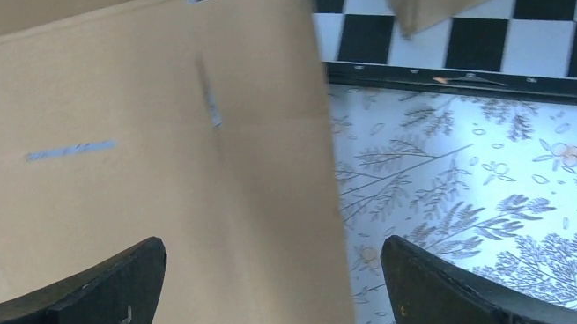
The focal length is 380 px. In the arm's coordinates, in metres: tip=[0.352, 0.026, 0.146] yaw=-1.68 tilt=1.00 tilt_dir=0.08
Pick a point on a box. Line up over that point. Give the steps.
Box: pixel (60, 65)
Spot straight below the gripper: (307, 241)
Error right in the image ≈ -0.118 m
Error up in the image ≈ 0.094 m
Image right, in the arm's axes = (cos(yaw), sin(yaw)) = (cos(-1.68), sin(-1.68)) = (-0.109, -0.994)
Image up, in the arm's axes = (-sin(yaw), cos(yaw)) = (0.994, -0.109)
Move = error right × image right + error up × image up = -0.118 × (-0.109, -0.994) + 0.094 × (0.994, -0.109) = (0.106, 0.107) m
Goal = tip + move = (0.352, 0.026) + (0.106, 0.107) = (0.458, 0.133) m
Length of the move = √(0.106² + 0.107²) = 0.151 m
Lined up already (within 0.02 m)? 0.151 ≥ 0.02, so no
